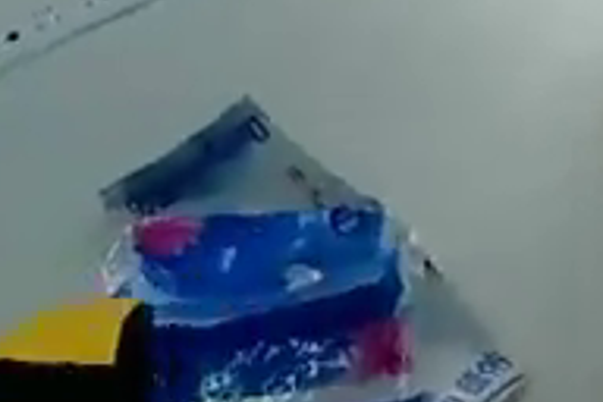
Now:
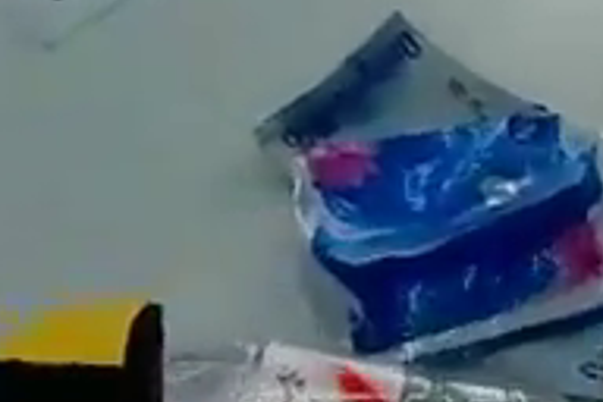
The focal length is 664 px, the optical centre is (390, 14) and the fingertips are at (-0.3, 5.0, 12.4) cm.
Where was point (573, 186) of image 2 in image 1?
[371, 284]
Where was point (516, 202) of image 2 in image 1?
[314, 291]
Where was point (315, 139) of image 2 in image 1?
[154, 208]
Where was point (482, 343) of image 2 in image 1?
out of view
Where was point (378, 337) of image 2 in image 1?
[168, 396]
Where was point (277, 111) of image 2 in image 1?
[122, 178]
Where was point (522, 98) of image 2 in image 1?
[357, 191]
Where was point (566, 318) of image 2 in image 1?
out of view
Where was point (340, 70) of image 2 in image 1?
[185, 146]
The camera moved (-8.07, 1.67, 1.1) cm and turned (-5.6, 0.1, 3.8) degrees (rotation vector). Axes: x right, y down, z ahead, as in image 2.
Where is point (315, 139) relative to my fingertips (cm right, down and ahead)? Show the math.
Match in image 1: (154, 208)
Lens distortion: too large to triangulate
Estimated depth ≈ 32.2 cm
Right of the camera ≈ -3.7 cm
Down from the camera ≈ 6.2 cm
Offset = (right, down, depth) − fingertips = (-3.7, 6.2, 32.2) − (-0.3, 5.0, 12.4) = (-3.4, 1.2, 19.8) cm
Would closing now pinch that exact spot? no
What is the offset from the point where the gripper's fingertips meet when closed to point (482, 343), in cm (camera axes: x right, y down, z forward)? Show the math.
Match in image 1: out of view, so can't triangulate
Estimated depth ≈ 24.6 cm
Right of the camera ≈ 3.8 cm
Down from the camera ≈ 13.5 cm
Offset = (right, down, depth) − fingertips = (3.8, 13.5, 24.6) − (-0.3, 5.0, 12.4) = (4.1, 8.5, 12.2) cm
Would closing now pinch that exact spot? no
